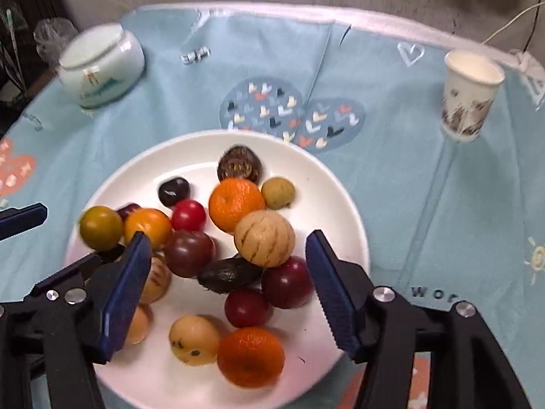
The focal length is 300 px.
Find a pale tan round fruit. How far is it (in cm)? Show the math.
Location: (265, 238)
Edges: (242, 220), (288, 257)
Span in the image = √((288 - 242)² + (257 - 220)²) = 59 px
True span ≈ 4.0 cm
Distance = focal length × true span / span in the image = 300 × 4.0 / 59 = 20.3 cm
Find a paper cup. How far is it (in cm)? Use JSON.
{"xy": [473, 80], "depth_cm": 21.2}
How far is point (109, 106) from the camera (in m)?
0.404
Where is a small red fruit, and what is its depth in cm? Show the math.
Location: (189, 216)
Edges: (172, 214), (206, 214)
Span in the image = 206 - 172 = 34 px
True span ≈ 2.9 cm
Distance = focal length × true span / span in the image = 300 × 2.9 / 34 = 25.6 cm
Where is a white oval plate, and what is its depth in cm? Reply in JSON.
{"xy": [143, 375], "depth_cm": 18.4}
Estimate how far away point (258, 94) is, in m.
0.366
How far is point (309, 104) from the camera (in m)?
0.338
